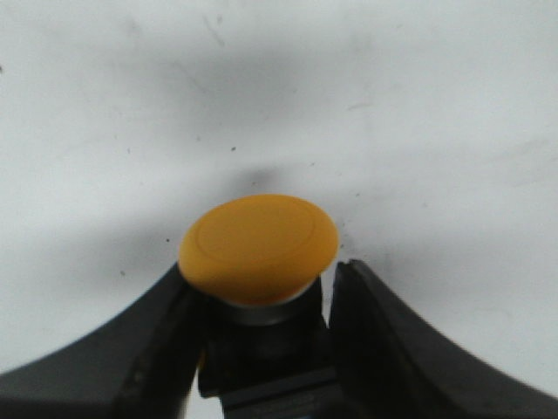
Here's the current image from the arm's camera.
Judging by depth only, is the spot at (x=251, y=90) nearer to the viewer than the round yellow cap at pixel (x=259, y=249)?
no

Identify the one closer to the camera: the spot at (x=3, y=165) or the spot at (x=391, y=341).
the spot at (x=391, y=341)

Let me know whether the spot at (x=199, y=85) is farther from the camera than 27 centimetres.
no

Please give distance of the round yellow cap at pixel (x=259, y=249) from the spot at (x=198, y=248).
1.4 centimetres

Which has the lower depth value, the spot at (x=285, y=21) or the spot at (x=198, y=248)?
the spot at (x=198, y=248)

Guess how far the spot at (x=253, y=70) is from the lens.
16.4 centimetres

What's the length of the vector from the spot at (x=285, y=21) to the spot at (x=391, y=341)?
12.3 centimetres

